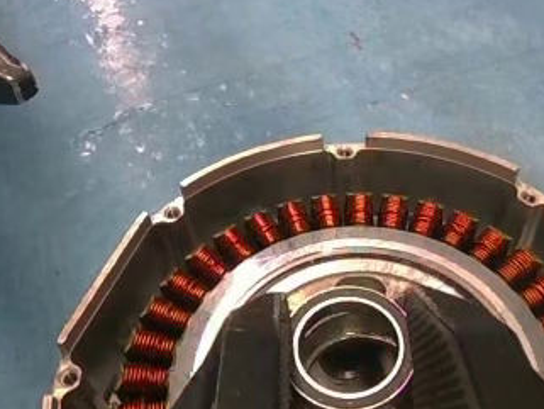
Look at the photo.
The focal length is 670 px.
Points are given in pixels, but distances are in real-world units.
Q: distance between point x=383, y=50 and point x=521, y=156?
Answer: 5.4 centimeters
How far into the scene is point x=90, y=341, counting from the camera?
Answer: 11.0 centimeters
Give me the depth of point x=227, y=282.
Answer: 11.9 centimeters
